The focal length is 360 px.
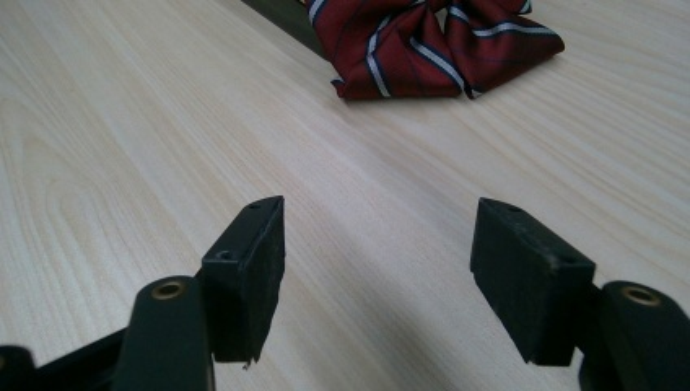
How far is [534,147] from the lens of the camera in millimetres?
182

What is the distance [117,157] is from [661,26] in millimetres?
333

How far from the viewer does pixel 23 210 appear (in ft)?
0.576

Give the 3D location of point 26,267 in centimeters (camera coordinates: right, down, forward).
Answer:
(-14.5, 3.3, 16.1)

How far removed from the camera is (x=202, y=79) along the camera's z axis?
0.215m

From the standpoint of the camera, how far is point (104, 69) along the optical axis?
224 mm

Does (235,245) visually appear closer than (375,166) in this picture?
Yes

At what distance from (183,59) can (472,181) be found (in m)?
0.191

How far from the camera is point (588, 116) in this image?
19.1 cm

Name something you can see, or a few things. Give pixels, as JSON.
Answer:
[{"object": "striped bow tie", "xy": [443, 44]}]

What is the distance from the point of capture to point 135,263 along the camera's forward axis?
0.159 metres

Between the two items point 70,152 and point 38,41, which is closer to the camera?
point 70,152

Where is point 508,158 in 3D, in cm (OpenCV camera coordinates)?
(8.3, -1.8, 17.9)

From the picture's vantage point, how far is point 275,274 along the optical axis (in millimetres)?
91

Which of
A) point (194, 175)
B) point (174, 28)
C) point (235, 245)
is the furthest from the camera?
point (174, 28)

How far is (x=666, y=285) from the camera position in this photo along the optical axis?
14.6 cm

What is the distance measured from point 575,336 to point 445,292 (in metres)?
0.079

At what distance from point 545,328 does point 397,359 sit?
0.254 feet
